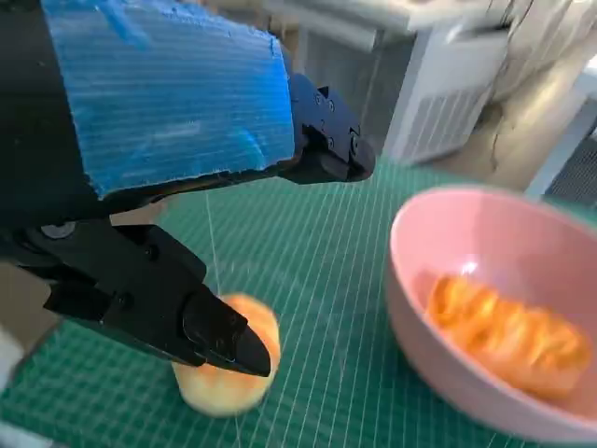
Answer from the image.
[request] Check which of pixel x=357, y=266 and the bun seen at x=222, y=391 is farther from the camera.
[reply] pixel x=357, y=266
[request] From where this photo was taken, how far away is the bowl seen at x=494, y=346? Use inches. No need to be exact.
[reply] 10 inches
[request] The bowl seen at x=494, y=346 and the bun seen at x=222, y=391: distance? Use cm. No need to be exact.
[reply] 18 centimeters
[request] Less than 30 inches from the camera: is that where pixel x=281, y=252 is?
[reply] yep
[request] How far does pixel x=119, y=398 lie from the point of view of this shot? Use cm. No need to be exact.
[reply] 24 centimeters
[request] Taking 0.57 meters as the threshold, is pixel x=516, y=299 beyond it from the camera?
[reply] nope
